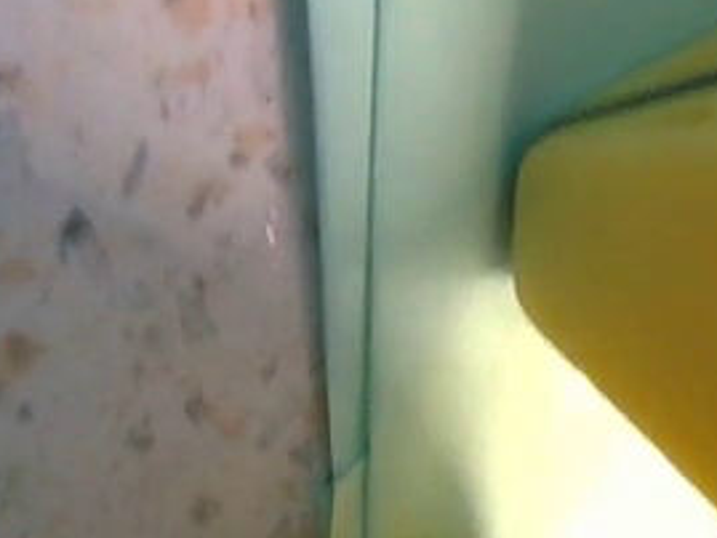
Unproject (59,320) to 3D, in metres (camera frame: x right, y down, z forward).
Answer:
(-0.019, 0.003, 0.070)

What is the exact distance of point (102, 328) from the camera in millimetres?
71

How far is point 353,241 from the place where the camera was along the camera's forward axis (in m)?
0.079

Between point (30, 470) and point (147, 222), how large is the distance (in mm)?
18

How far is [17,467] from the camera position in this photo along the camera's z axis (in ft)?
0.233

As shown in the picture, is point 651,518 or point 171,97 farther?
point 651,518

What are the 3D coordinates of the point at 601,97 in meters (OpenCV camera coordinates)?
(0.020, -0.014, 0.085)

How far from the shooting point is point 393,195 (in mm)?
80

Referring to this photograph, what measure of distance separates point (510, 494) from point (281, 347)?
0.031 meters

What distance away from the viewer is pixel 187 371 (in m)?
0.075

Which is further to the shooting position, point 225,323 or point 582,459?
point 582,459

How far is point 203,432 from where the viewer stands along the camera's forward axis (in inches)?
3.06

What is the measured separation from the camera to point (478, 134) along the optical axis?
8.2 cm

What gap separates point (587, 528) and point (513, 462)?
1.5 centimetres

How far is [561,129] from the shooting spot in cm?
8.0

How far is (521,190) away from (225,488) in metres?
0.032

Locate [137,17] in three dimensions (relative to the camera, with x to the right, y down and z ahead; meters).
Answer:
(-0.014, -0.016, 0.066)

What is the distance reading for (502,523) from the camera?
9.7cm

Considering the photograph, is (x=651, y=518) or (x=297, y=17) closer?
(x=297, y=17)

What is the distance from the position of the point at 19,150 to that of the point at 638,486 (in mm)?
71

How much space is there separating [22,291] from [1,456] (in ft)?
0.037
